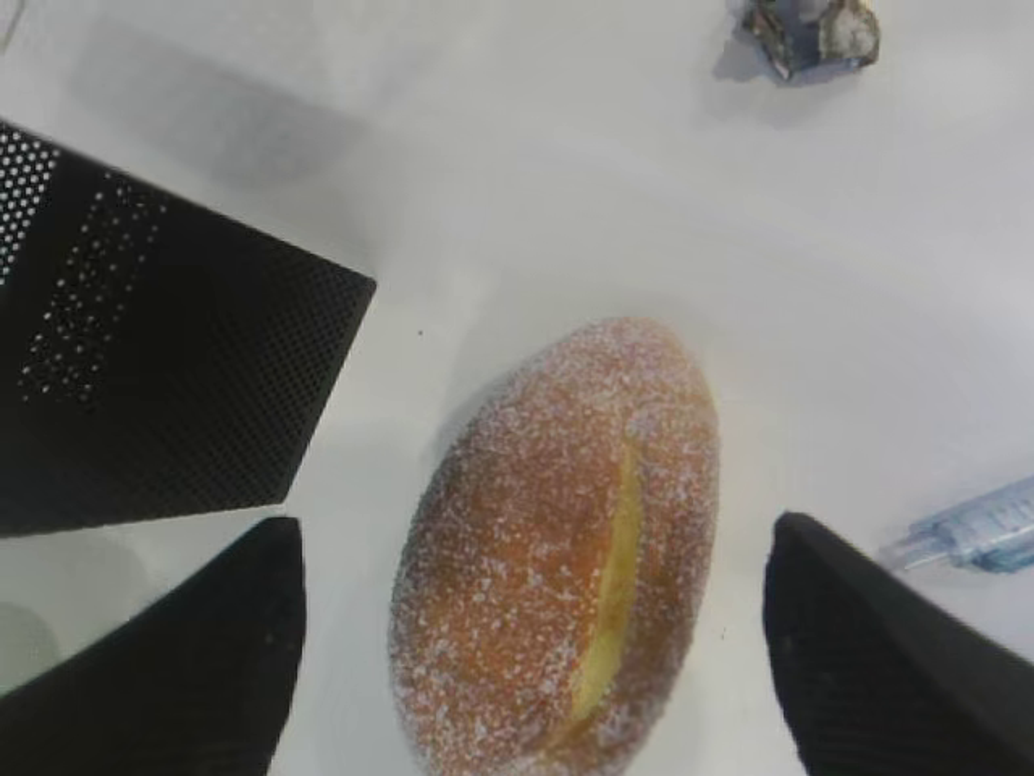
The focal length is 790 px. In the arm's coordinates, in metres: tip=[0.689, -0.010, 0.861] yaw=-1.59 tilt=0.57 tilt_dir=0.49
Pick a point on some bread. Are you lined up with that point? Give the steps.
Bread: pixel (556, 548)
Where the gripper would land: (575, 551)
Offset right in the image ~ -0.004 m
Offset up in the image ~ 0.000 m
Image right, in the arm's axes = (cos(yaw), sin(yaw)) = (cos(-1.59), sin(-1.59)) = (-0.019, -1.000)
Image up, in the arm's axes = (-sin(yaw), cos(yaw)) = (1.000, -0.019)
Move = offset right * image right + offset up * image up = -0.004 * (-0.019, -1.000) + 0.000 * (1.000, -0.019) = (0.000, 0.004) m
Goal = tip + move = (0.689, -0.010) + (0.000, 0.004) = (0.689, -0.006) m
Length of the move = sqrt(0.000**2 + 0.004**2) = 0.004 m
Lined up (within 0.02 m)? 0.004 < 0.02, so yes
